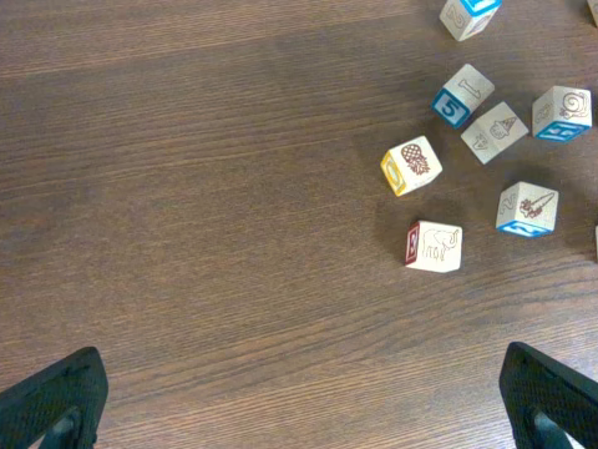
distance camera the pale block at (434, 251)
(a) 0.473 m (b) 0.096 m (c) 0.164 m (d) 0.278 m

(d)

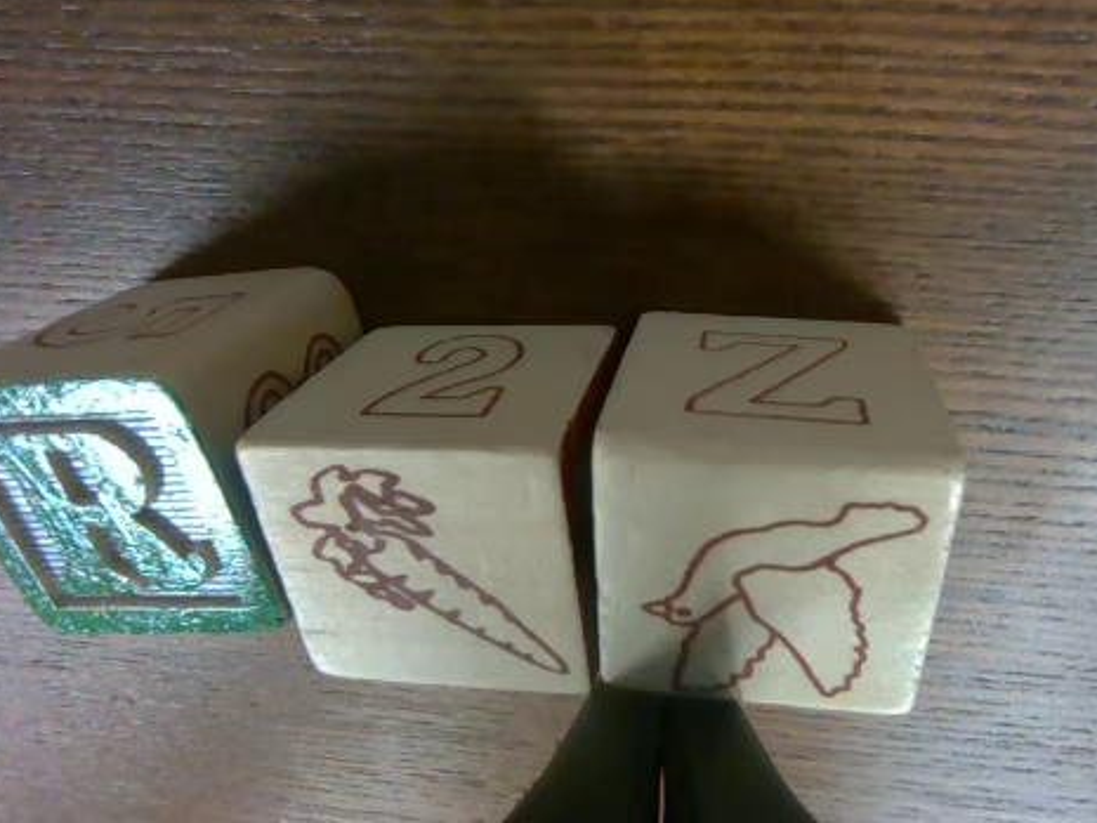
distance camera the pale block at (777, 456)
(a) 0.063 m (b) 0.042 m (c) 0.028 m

(a)

